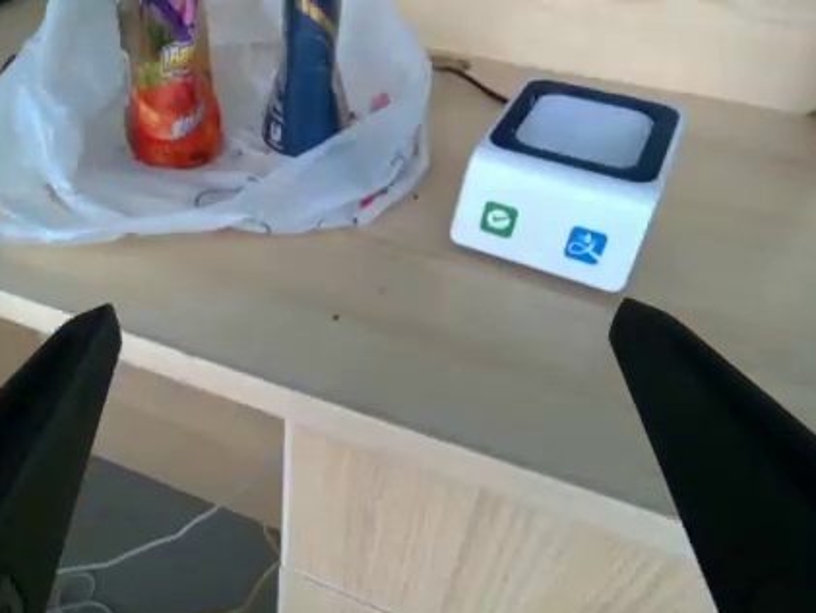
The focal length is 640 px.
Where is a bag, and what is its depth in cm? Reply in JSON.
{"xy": [47, 165], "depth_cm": 34.2}
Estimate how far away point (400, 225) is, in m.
0.375
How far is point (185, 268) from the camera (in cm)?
33.8
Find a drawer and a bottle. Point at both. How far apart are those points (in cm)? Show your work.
Drawer: pixel (512, 575), depth ≈ 31.3 cm
Bottle: pixel (173, 103), depth ≈ 39.1 cm
Offset across the image ≈ 32.3 cm
Depth offset = 39.1 - 31.3 = 7.8 cm
Straight-line distance = sqrt(offset across the image^2 + depth offset^2) = sqrt(32.3^2 + 7.8^2) = 33.2 cm
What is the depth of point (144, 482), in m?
1.331
